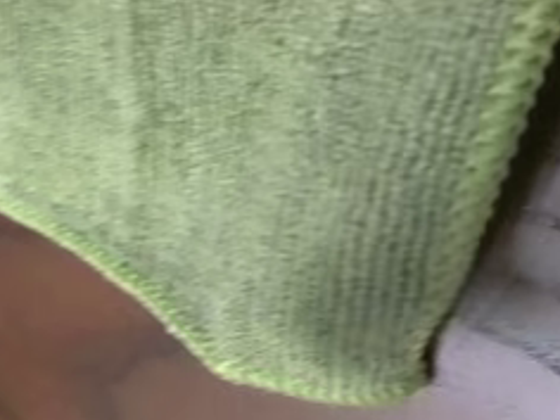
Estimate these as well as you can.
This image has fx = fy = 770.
| deeper of point (119, 32) and point (452, 406) | Point (119, 32) |
| deeper of point (22, 74) and point (345, 195) | Point (22, 74) |
| deeper of point (250, 138) and point (67, 122) | Point (67, 122) |
| lens-to-point (546, 347) distance | 4.0 in |
| measured distance point (546, 347) to point (22, 74) | 4.4 in |
| real distance point (119, 32) to point (67, 122) | 1.0 in |
